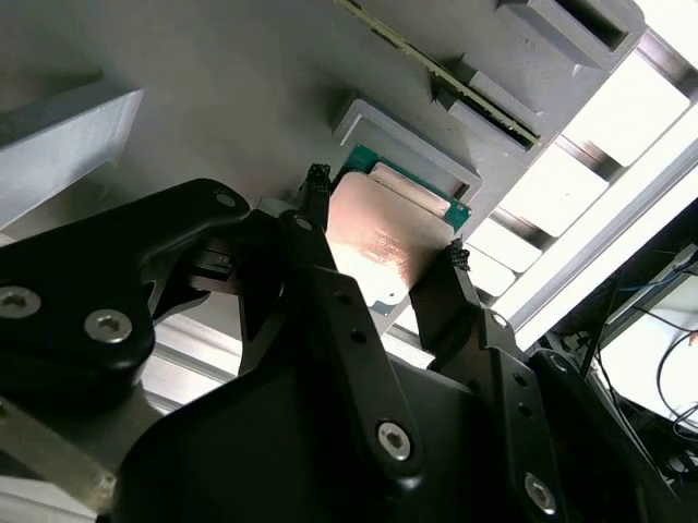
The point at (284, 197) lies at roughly 17.9 centimetres from the camera.
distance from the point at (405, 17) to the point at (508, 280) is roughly 12.7 centimetres
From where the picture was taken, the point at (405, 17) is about 14.4 centimetres away.
